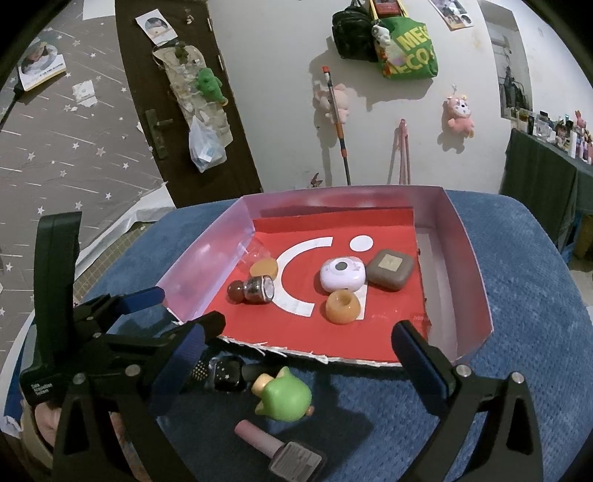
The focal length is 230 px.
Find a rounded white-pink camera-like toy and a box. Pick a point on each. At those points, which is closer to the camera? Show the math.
Rounded white-pink camera-like toy: pixel (340, 273), depth ≈ 23.9 cm
Box: pixel (458, 310), depth ≈ 17.5 cm
Compare the depths: 17.5 < 23.9
Closer: box
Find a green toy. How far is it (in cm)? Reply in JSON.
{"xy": [208, 84], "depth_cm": 89.6}
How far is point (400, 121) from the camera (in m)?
1.064
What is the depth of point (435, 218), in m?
0.276
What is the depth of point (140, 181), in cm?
71.3
